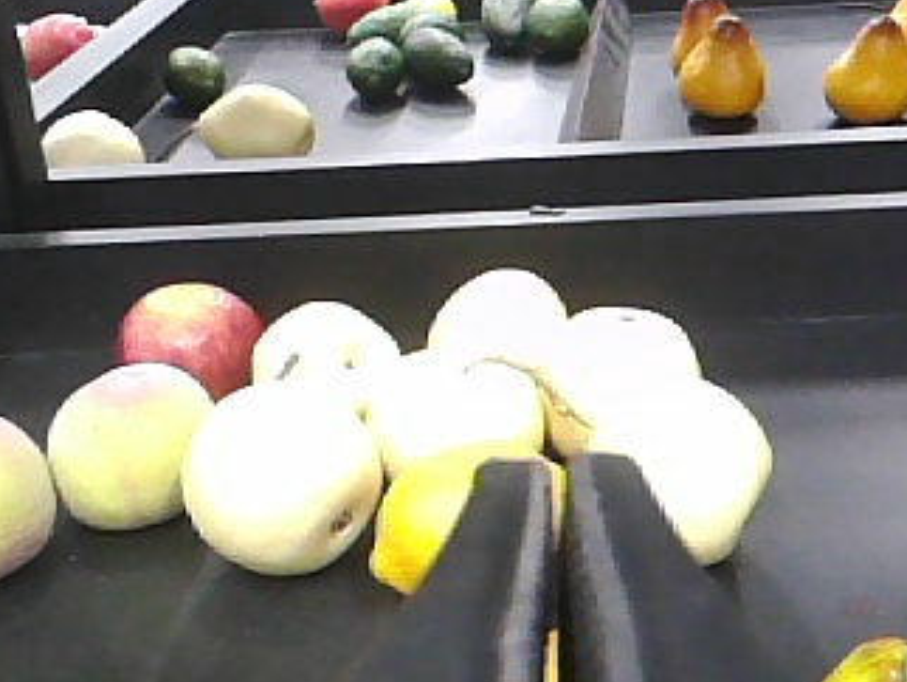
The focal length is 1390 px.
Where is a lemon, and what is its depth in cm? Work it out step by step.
Location: (423, 505)
Edge pixels: (383, 583), (450, 449)
Size in the image = sqrt((450 - 383)^2 + (583 - 449)^2) = 150 px
Physical size: about 6.0 cm
Distance = focal length * physical size / size in the image = 1390 * 6.0 / 150 = 55.6 cm
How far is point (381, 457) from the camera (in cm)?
62.7
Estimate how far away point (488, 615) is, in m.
0.089
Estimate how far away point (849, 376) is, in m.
0.760
